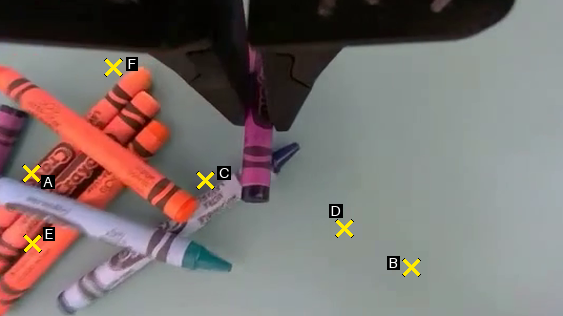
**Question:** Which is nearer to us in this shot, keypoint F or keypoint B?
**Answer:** keypoint B

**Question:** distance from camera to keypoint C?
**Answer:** ~121 millimetres

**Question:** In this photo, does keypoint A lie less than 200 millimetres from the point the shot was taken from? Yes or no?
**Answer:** yes

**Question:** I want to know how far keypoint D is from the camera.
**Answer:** ~119 millimetres

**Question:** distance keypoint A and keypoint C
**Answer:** ~60 millimetres

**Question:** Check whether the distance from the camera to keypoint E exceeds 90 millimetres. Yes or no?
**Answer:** yes

